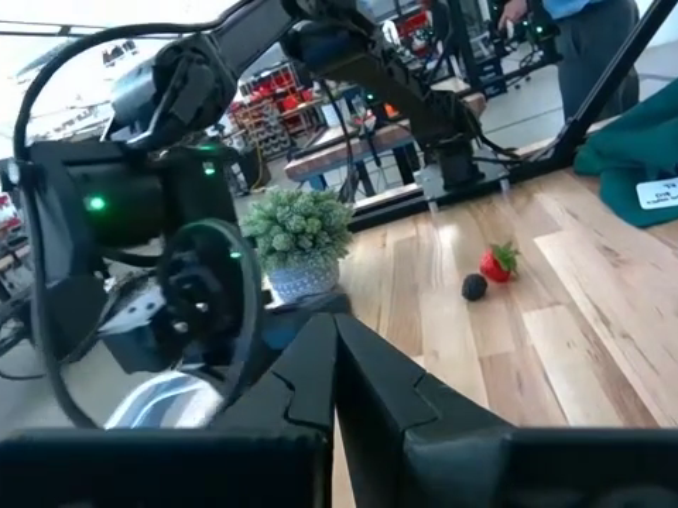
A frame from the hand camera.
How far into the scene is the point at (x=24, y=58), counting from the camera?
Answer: Roughly 4489 millimetres from the viewpoint.
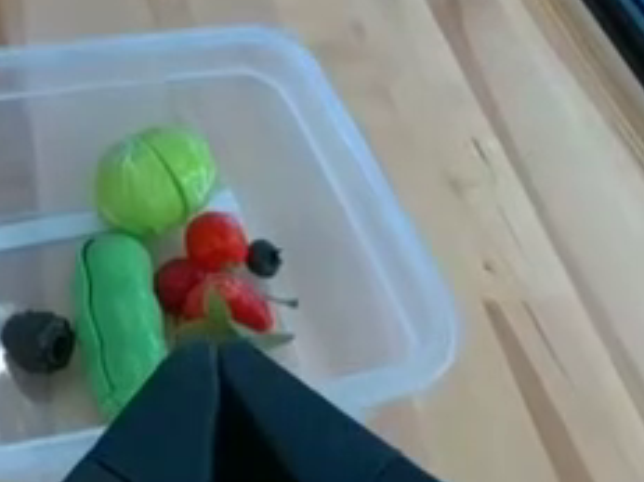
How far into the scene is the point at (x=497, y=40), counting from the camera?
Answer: Roughly 522 millimetres from the viewpoint.
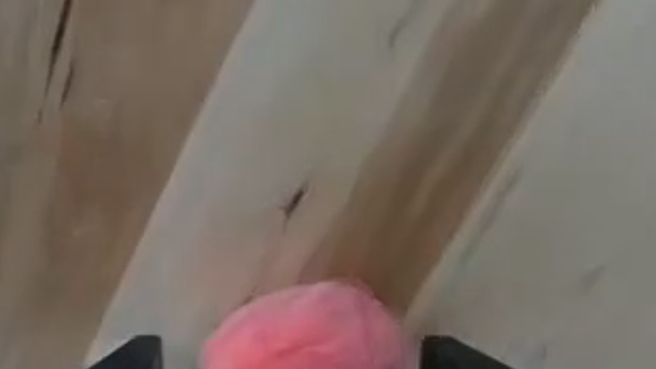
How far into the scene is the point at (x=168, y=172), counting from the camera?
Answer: Roughly 103 millimetres from the viewpoint.
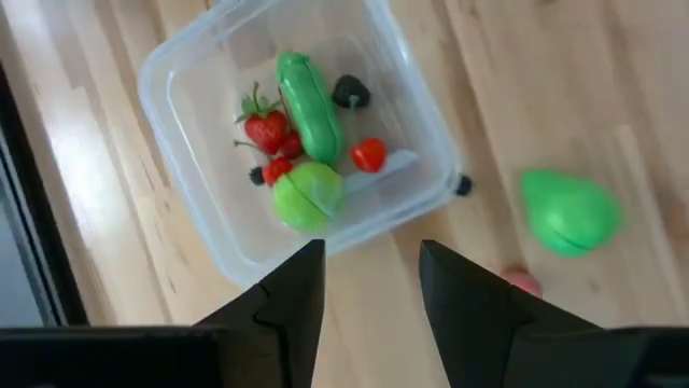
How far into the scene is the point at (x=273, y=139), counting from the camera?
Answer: Roughly 259 millimetres from the viewpoint.
